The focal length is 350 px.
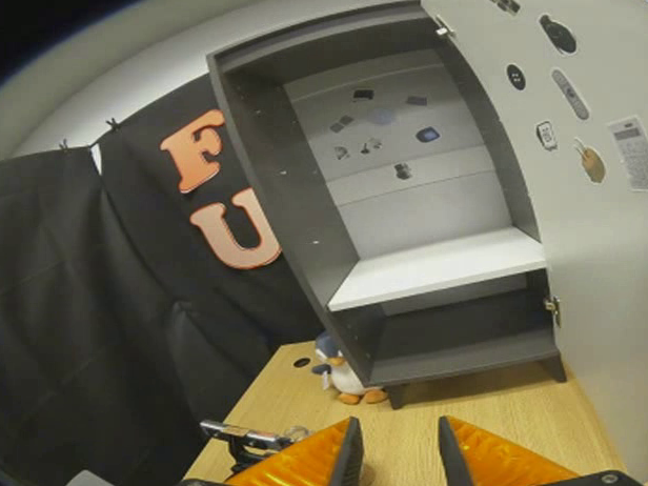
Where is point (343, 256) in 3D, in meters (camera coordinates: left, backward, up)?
(-0.043, -0.743, -0.033)

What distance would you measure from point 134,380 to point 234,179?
0.805m

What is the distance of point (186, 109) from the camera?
3.043ft

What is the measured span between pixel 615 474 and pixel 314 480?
93 mm

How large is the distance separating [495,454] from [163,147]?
1.141 metres

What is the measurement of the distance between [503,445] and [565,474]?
30mm

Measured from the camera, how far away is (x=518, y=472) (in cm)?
6.7

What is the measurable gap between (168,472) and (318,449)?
4.413ft

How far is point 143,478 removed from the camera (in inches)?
32.09

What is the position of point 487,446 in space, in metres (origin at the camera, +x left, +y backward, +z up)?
(-0.056, -0.088, -0.082)

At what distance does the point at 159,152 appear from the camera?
3.176 ft

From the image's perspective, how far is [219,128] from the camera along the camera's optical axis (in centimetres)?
90.0

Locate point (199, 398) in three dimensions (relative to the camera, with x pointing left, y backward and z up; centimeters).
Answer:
(45.0, -97.1, -56.0)

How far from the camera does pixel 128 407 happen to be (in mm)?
944

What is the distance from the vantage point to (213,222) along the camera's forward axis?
3.092 feet

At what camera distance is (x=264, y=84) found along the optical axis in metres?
0.632

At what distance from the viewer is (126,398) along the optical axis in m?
0.935

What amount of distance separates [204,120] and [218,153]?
0.135 meters
